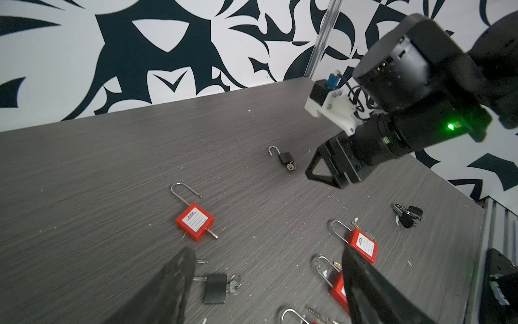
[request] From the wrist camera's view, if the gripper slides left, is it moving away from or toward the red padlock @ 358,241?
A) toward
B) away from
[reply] B
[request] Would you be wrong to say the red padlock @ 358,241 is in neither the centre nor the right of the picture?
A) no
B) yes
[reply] B
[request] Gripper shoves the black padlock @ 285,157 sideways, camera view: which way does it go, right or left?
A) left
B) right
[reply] B
